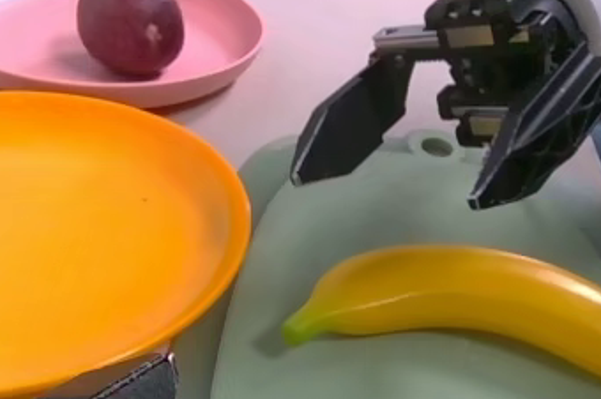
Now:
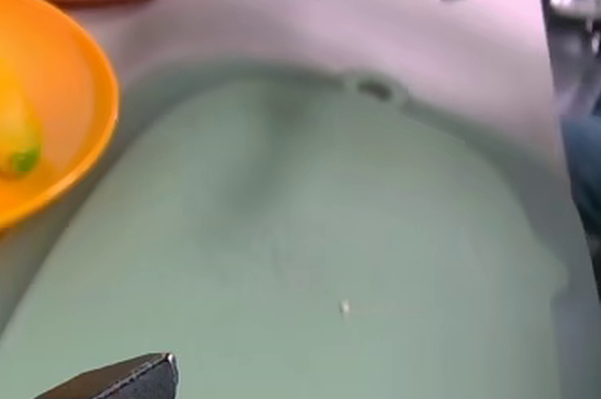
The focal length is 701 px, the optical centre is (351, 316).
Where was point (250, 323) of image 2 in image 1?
[396, 368]
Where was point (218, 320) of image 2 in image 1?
[370, 369]
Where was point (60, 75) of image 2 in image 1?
[185, 176]
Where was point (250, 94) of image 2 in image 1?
hidden
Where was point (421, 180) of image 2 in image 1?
[496, 223]
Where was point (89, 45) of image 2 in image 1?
[204, 147]
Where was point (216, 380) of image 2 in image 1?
out of view
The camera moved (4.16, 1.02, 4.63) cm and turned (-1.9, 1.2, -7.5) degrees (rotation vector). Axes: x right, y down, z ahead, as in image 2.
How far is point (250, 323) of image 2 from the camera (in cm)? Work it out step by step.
Same point in image 1: (396, 368)
Lens distortion: small
With the camera's turn undone = (396, 368) rotated by (1.9, -1.2, 7.5) degrees = (376, 349)
Shift in x = 376 - 250 = 126 px
Pixels from centre = 376 - 351 = 25 px
Depth = (focal length * move right - pixels from centre * move ahead) / shift = (701 * 4.16 - 25 * 4.63) / 126 = (2916.16 - 115.75) / 126 = 2800.41 / 126 = 22.2 cm
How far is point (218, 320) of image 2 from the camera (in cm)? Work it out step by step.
Same point in image 1: (370, 369)
Lens distortion: small
With the camera's turn undone = (370, 369) rotated by (1.9, -1.2, 7.5) degrees = (350, 347)
Shift in x = 350 - 218 = 132 px
Pixels from centre = 350 - 351 = -1 px
Depth = (focal length * move right - pixels from centre * move ahead) / shift = (701 * 4.16 - (-1) * 4.63) / 132 = (2916.16 - (-4.63)) / 132 = 2920.79 / 132 = 22.1 cm
